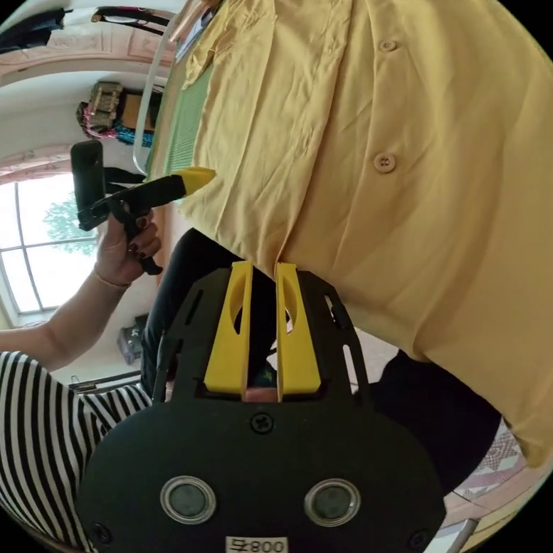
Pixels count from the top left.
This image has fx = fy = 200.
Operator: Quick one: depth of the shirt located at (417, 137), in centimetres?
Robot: 9.8 centimetres
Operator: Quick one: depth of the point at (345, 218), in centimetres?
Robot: 14.7 centimetres
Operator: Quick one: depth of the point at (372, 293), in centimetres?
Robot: 13.8 centimetres
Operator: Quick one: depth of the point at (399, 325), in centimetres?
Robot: 12.5 centimetres
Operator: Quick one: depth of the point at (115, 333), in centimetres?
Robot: 292.3 centimetres
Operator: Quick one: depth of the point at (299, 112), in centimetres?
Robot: 16.1 centimetres
